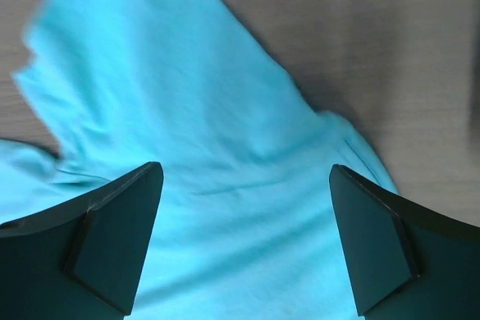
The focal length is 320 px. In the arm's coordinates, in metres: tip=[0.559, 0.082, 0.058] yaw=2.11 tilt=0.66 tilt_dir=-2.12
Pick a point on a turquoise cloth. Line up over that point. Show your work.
Turquoise cloth: at (144, 72)
Spot straight below the gripper: (267, 141)
Error right in the picture ≈ -0.078 m
Error up in the picture ≈ 0.036 m
Picture right, in the arm's axes = (cos(yaw), sin(yaw)) = (cos(2.11), sin(2.11)) = (-0.513, 0.858)
Picture up, in the arm's axes = (-sin(yaw), cos(yaw)) = (-0.858, -0.513)
Move = error right * picture right + error up * picture up = -0.078 * (-0.513, 0.858) + 0.036 * (-0.858, -0.513) = (0.009, -0.085) m
New position = tip + move = (0.559, 0.082) + (0.009, -0.085) = (0.568, -0.003) m
Distance to move = sqrt(0.009^2 + (-0.085)^2) = 0.085 m
Lined up already (within 0.02 m)? 0.085 >= 0.02, so no
